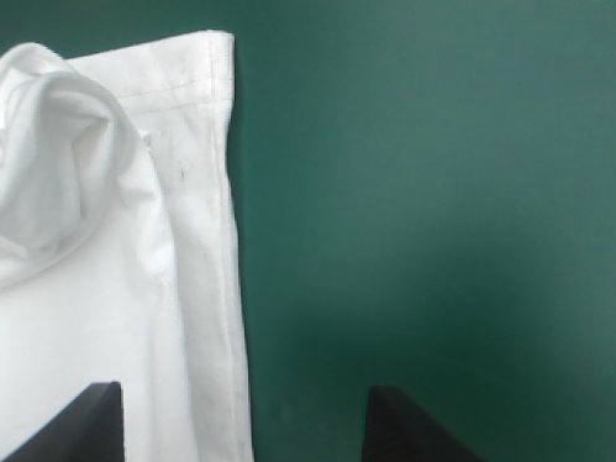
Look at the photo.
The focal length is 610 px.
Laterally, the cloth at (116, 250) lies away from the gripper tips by 4.4 centimetres left.
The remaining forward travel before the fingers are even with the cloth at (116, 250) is 9.8 centimetres.
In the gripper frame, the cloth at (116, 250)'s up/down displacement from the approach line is 0.4 centimetres up.
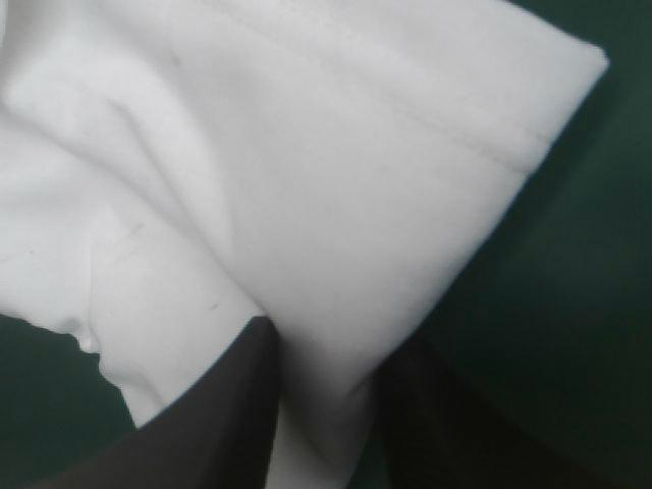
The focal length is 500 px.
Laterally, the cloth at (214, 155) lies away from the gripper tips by 2.8 centimetres left.
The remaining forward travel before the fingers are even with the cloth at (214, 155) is 1.7 centimetres.
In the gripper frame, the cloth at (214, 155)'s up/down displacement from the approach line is 4.5 centimetres up.
